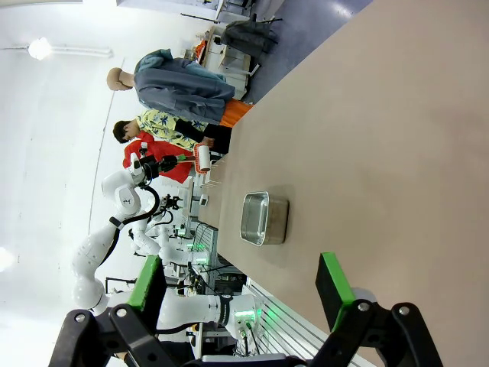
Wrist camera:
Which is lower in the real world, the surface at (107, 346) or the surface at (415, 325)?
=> Of the surface at (107, 346) and the surface at (415, 325), the surface at (415, 325) is lower.
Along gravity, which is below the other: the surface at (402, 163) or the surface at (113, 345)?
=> Of the surface at (402, 163) and the surface at (113, 345), the surface at (402, 163) is lower.
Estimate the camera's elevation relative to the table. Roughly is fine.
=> The lens's height over the table is 29 cm.
